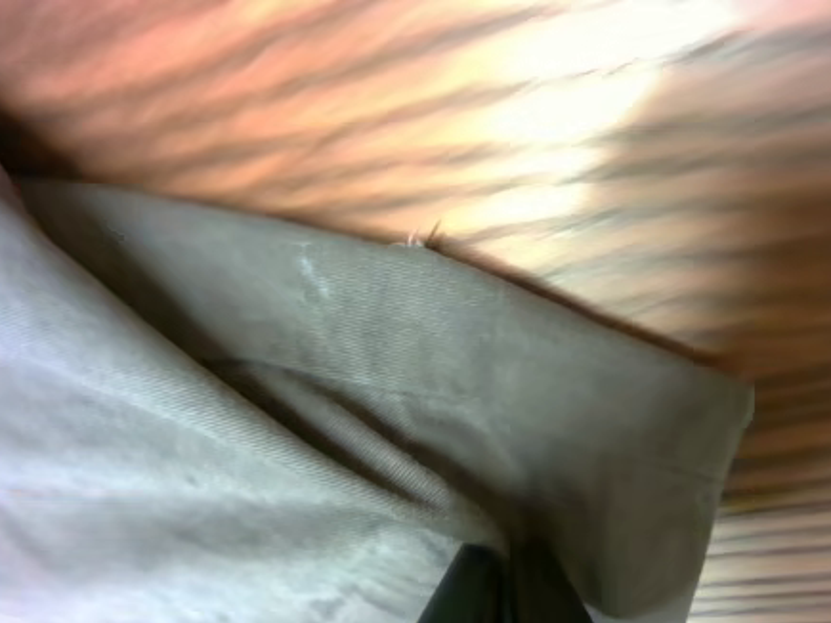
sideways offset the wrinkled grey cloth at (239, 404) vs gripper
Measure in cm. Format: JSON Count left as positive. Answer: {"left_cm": 5.0}
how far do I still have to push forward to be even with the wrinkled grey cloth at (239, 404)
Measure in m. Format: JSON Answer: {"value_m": 0.030}
